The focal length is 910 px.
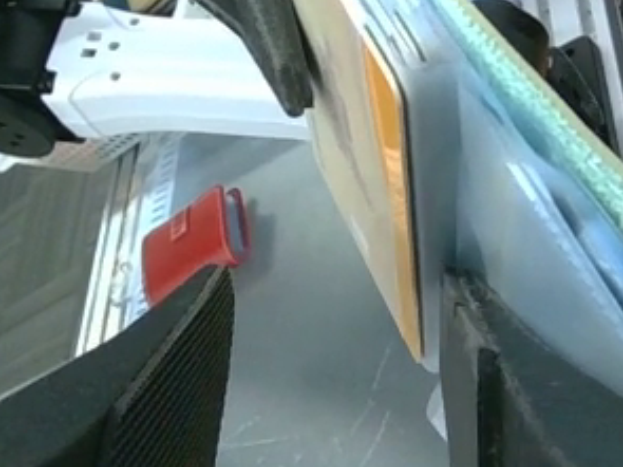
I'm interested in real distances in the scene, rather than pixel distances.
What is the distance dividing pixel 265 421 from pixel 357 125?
0.54 meters

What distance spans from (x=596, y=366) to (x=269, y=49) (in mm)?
81

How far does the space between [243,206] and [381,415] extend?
265 mm

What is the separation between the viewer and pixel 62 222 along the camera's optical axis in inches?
123.33

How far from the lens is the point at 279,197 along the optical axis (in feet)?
2.44

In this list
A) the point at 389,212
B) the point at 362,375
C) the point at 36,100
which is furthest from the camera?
the point at 362,375

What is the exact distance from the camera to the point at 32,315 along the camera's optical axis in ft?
9.91

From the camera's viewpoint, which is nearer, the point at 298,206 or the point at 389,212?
the point at 389,212

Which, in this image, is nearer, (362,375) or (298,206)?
(362,375)

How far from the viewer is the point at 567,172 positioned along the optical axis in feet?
0.32

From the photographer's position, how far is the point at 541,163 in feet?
0.33

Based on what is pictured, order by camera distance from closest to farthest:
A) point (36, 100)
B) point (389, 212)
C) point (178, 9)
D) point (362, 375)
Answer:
point (389, 212), point (36, 100), point (362, 375), point (178, 9)

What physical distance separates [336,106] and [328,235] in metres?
0.54

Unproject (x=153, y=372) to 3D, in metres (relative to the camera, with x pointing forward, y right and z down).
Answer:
(0.098, -0.016, 0.015)

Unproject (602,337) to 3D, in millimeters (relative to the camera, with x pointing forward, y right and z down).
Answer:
(97, 31, 11)

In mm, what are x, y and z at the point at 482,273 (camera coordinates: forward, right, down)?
(124, 24, 5)

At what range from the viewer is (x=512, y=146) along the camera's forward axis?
0.337 feet

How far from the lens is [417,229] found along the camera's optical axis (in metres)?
0.12

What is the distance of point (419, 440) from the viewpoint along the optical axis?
53.7 cm

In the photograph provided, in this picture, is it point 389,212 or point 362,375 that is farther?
point 362,375

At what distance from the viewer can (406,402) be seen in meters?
0.56

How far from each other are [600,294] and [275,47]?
7.9 cm

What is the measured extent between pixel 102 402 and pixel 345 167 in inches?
2.89
